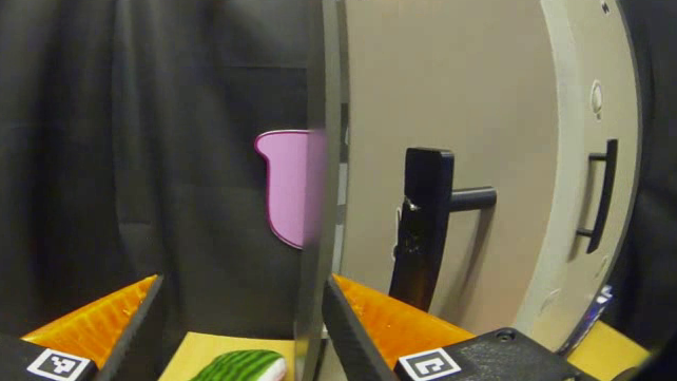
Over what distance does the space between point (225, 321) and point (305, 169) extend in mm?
480

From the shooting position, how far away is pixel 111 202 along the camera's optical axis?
54.6 centimetres

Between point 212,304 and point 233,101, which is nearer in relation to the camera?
point 233,101

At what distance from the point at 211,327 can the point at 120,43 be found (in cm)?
79.7

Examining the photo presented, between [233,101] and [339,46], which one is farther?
[233,101]

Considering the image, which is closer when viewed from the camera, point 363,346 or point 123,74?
point 363,346

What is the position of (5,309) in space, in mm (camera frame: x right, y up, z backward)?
(-387, -209, -244)

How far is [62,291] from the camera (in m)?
0.384

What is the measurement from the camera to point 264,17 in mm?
592

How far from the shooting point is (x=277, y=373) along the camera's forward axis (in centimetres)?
56.2

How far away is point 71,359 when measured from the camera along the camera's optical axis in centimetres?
6.0

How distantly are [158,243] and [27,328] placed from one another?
0.376m

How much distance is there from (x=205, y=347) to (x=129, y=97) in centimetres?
68.9

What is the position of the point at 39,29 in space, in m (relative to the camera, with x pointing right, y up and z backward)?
(-0.427, 0.257, -0.290)

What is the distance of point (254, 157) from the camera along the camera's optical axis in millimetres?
676

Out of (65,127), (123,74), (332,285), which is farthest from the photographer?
(123,74)

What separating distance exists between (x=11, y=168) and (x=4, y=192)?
39 mm

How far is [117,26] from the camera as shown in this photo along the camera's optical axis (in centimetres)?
49.9

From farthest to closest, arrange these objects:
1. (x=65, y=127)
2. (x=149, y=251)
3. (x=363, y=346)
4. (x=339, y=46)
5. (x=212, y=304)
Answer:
(x=212, y=304) → (x=149, y=251) → (x=65, y=127) → (x=339, y=46) → (x=363, y=346)

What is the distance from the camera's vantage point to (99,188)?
0.507 metres

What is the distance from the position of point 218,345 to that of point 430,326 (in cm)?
79.3

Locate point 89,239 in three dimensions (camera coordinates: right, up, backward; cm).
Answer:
(-42.5, -12.0, -47.3)

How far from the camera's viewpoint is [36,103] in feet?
1.041
